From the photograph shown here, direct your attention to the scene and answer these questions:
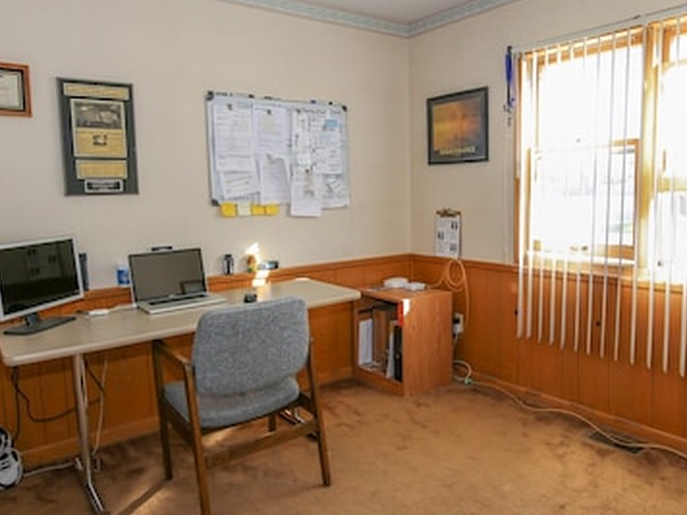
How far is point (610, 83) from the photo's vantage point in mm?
2769

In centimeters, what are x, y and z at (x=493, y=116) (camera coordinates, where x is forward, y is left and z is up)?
(350, -97, 91)

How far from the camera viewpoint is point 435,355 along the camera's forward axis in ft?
12.2

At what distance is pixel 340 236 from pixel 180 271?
1.21 meters

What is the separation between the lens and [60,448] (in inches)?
120

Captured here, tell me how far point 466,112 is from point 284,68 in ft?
4.00

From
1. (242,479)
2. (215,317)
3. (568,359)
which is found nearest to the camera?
(215,317)

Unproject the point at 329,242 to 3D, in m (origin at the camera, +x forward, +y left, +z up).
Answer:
(3.91, 0.08, 0.11)

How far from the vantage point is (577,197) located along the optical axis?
3.00 metres

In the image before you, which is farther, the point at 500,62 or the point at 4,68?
the point at 500,62

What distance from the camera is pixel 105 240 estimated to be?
10.2ft

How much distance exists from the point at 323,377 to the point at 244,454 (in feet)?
5.32

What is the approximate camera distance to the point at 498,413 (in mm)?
3259

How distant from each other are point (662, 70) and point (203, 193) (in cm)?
257

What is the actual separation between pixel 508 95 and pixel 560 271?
1131mm

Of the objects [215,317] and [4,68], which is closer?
[215,317]

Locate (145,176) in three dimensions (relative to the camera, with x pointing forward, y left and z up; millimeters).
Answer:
(3209, 1065, 449)

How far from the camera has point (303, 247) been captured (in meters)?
3.80

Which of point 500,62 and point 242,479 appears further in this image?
point 500,62

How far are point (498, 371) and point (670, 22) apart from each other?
89.4 inches

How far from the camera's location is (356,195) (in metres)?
4.00

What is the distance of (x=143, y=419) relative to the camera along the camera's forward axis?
10.9 ft

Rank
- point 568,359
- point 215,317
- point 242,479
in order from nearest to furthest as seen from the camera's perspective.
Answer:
point 215,317
point 242,479
point 568,359
